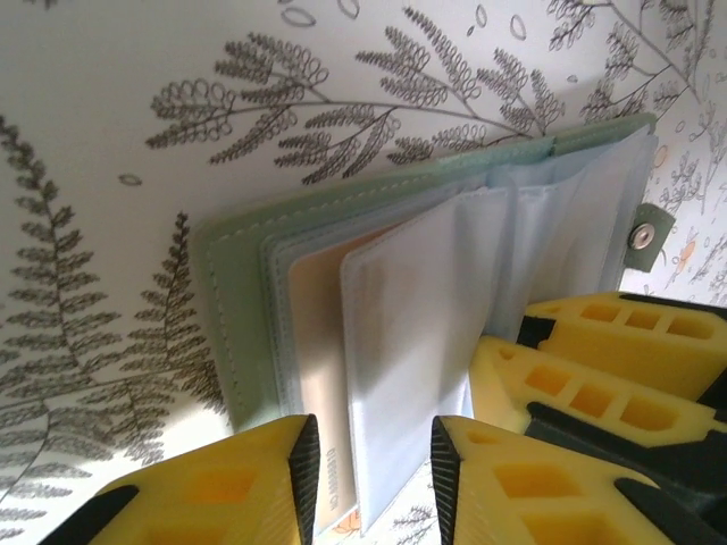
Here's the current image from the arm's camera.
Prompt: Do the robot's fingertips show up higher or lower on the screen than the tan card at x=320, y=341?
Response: Lower

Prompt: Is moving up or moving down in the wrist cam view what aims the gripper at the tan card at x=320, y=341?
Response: Up

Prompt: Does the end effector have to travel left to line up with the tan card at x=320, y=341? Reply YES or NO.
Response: YES

